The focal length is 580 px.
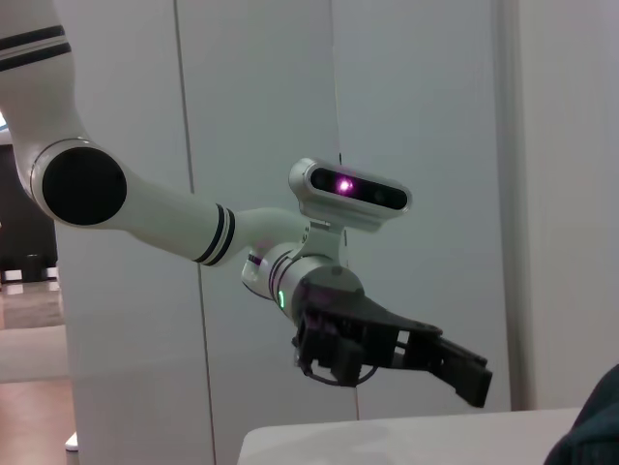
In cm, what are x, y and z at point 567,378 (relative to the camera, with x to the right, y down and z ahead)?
(48.8, 27.9, 115.0)

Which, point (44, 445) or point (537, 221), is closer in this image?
point (537, 221)

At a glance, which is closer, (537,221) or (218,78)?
(537,221)

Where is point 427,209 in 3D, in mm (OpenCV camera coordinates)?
(266, -59, 1403)

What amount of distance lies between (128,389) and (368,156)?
89.1cm

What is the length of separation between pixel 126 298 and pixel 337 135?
707mm

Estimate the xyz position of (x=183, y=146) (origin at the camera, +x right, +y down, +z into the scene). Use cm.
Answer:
(-34.3, -22.6, 151.7)

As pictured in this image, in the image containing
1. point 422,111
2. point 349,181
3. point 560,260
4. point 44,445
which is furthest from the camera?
point 44,445

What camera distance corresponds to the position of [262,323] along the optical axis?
5.127ft

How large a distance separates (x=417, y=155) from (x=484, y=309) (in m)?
0.400

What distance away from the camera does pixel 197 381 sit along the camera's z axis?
1583 mm

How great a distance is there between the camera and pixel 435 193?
1394 mm

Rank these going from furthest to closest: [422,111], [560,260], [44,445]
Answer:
[44,445]
[422,111]
[560,260]

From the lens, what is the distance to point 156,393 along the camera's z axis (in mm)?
1587

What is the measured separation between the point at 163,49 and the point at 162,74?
0.060 meters

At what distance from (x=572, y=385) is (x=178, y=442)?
1018 mm

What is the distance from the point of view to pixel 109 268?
1564 millimetres

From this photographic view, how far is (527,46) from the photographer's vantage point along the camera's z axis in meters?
1.183

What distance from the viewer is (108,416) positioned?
159.3 cm

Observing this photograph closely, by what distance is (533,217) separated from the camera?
1242mm

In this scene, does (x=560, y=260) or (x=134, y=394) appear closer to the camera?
(x=560, y=260)

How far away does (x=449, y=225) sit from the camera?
4.578 ft

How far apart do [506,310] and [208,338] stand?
0.767 metres
